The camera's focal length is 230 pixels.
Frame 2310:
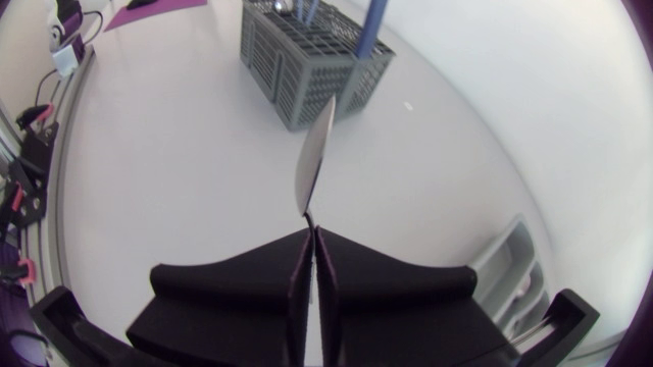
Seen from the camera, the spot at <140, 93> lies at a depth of 286 mm.
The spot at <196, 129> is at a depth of 279 mm.
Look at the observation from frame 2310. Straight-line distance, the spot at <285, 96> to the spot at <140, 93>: 255 mm.
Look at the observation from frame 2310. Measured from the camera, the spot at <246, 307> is 41 mm away.
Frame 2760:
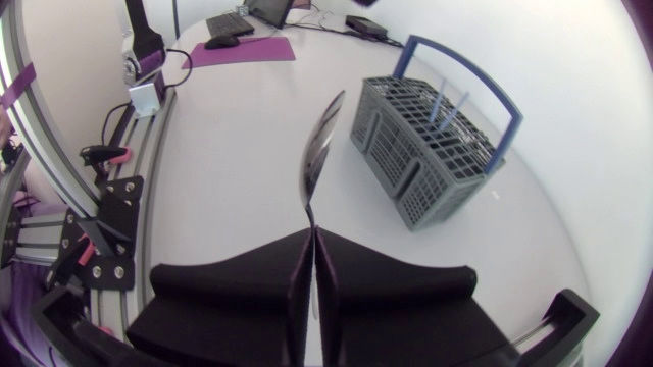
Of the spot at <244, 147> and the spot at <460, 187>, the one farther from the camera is the spot at <244, 147>.
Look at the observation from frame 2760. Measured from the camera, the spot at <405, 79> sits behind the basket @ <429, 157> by 121 mm.
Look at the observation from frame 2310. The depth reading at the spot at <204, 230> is 219 mm.
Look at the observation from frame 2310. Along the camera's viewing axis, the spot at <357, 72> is 258 mm out.
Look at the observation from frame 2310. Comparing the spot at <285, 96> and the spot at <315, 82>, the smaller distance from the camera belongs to the spot at <315, 82>.
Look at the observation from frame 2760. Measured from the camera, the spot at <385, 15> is 984 mm away.
